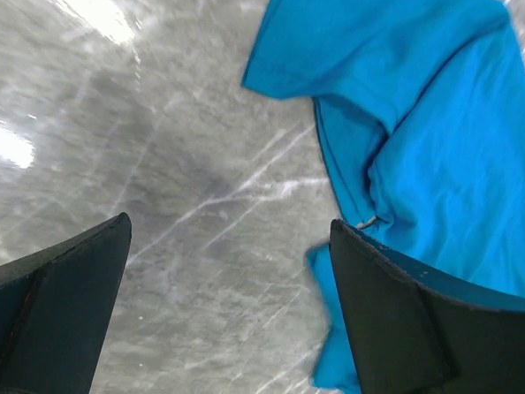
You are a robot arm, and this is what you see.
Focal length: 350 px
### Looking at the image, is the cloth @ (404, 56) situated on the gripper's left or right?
With the gripper as reference, the cloth @ (404, 56) sits to the right.

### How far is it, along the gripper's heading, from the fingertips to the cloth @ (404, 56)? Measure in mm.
Looking down the gripper's axis, the fingertips are behind the cloth @ (404, 56) by 151 mm.

